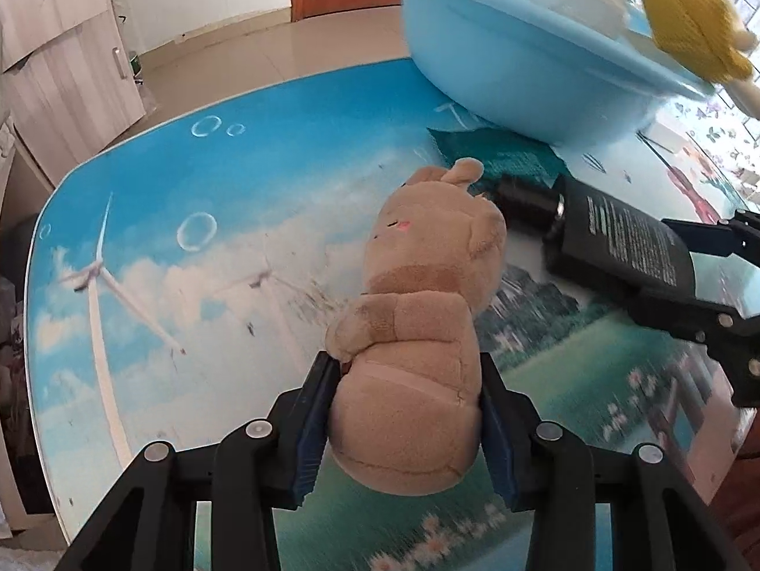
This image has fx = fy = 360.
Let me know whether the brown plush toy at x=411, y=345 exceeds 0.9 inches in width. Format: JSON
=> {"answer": true}
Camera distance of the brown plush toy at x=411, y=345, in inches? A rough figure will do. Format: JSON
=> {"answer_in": 4}
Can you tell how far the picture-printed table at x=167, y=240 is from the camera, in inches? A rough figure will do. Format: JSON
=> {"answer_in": 6}
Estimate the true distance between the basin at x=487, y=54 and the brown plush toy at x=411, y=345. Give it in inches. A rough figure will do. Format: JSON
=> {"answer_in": 6}
